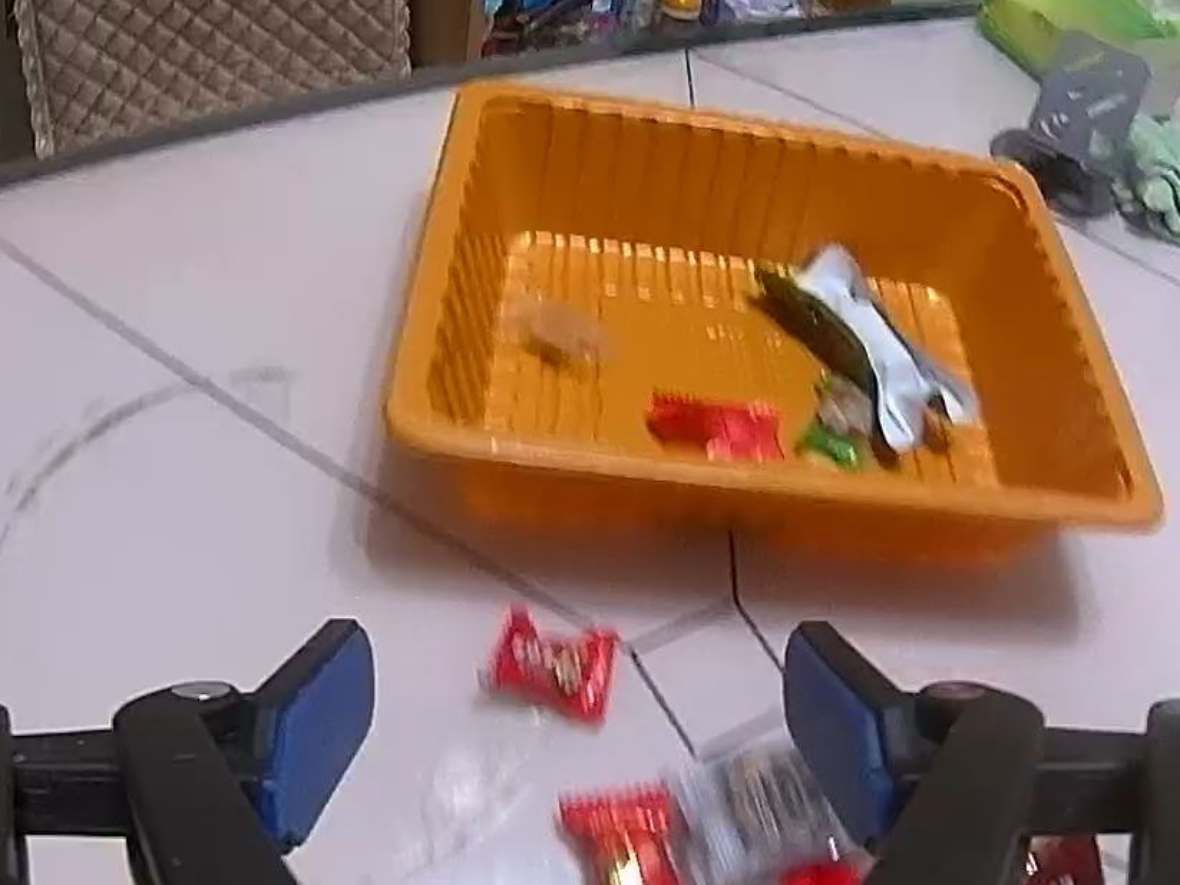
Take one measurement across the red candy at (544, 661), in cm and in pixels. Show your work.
Physical size: about 3.9 cm
Edges: (496, 647), (609, 680)
Size in the image = sqrt((609 - 496)^2 + (680 - 647)^2) = 118 px
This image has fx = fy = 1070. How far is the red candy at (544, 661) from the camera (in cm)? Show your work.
Distance from the camera = focal length * physical size / size in the image = 1070 * 3.9 / 118 = 35.4 cm
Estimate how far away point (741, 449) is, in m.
0.403
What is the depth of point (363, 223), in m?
0.497
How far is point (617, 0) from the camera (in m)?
1.219
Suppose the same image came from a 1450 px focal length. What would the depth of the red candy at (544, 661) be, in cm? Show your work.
Distance from the camera = focal length * physical size / size in the image = 1450 * 3.9 / 118 = 47.9 cm
